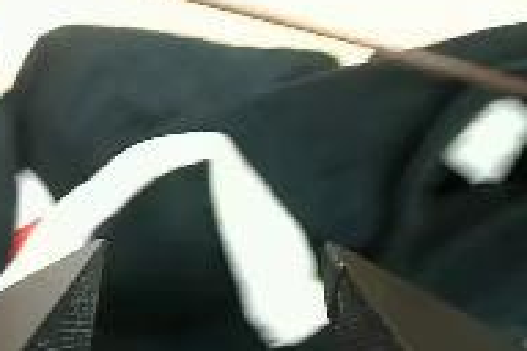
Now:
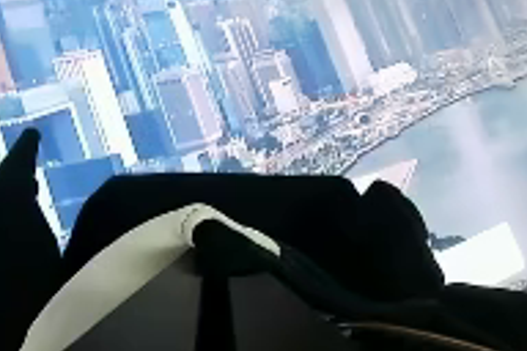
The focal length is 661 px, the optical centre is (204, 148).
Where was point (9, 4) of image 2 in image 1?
out of view
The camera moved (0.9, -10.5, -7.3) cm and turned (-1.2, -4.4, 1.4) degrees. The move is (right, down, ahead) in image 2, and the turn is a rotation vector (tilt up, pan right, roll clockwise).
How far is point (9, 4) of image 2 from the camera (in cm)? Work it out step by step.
Same point in image 1: out of view, so can't triangulate
Depth by eye ~ 49.5 cm
